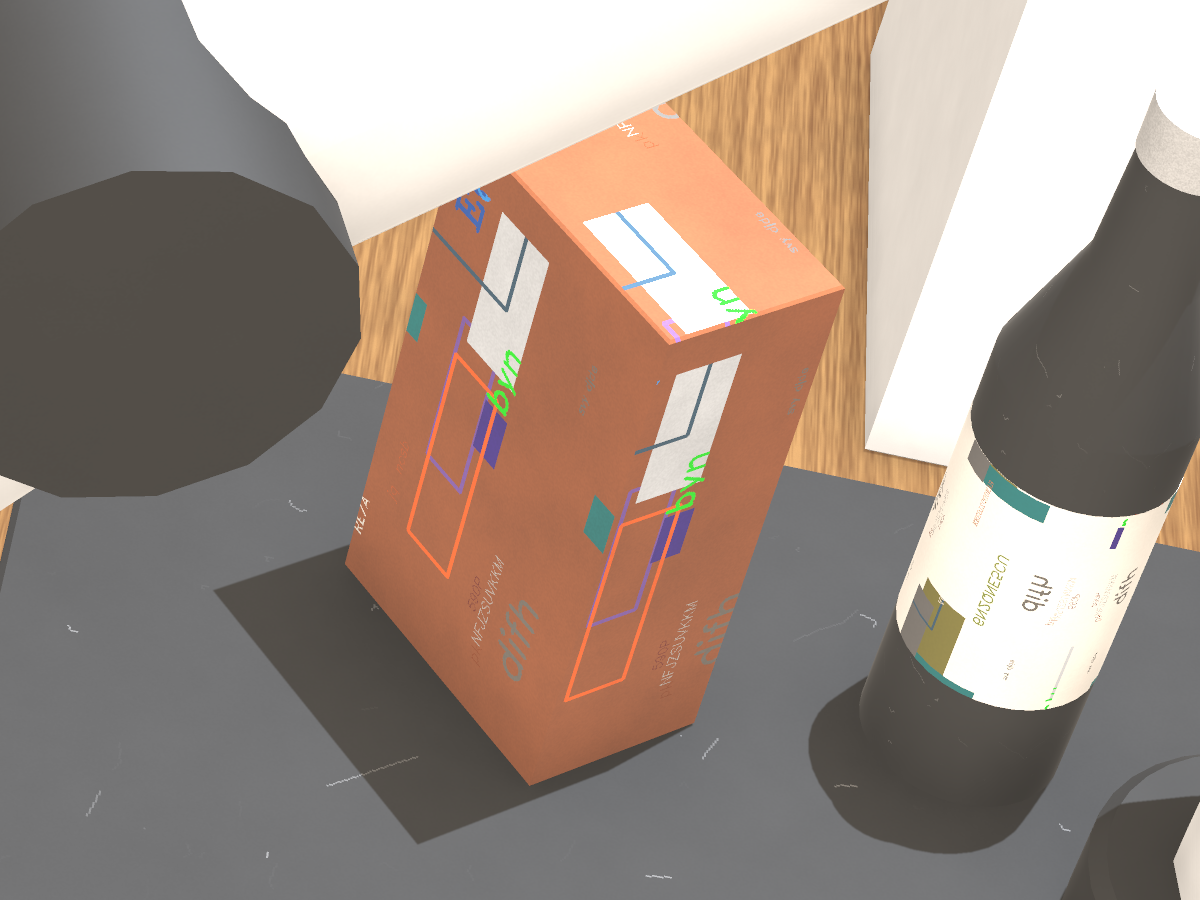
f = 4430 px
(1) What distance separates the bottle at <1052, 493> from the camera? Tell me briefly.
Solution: Around 1.17 m.
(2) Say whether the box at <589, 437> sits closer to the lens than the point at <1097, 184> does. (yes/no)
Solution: Yes.
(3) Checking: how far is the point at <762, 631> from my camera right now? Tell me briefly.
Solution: 1.28 m.
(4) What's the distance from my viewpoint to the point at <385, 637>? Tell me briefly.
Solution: That's 1.24 m.
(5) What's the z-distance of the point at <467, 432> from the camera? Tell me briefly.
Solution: Maybe 1.19 m.
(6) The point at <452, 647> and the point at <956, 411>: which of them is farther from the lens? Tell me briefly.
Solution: The point at <956, 411>, by depth.
